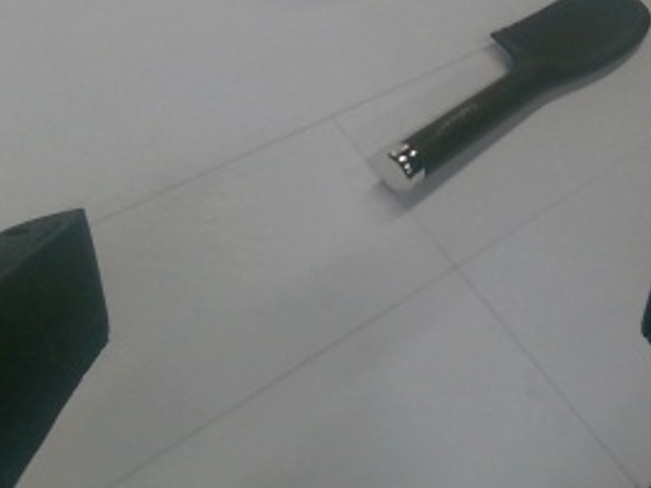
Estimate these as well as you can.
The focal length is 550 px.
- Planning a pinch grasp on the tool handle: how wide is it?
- 1.8 cm
